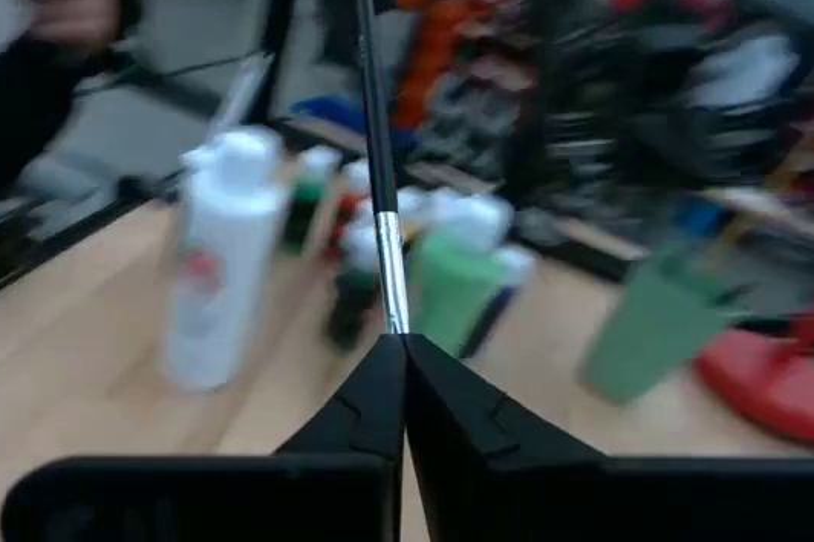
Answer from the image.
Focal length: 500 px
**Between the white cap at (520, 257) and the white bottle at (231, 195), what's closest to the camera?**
the white bottle

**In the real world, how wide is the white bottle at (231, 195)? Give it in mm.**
50 mm

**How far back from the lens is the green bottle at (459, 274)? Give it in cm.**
26.7 cm

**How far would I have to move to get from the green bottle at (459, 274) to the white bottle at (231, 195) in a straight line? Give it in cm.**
12.6 cm

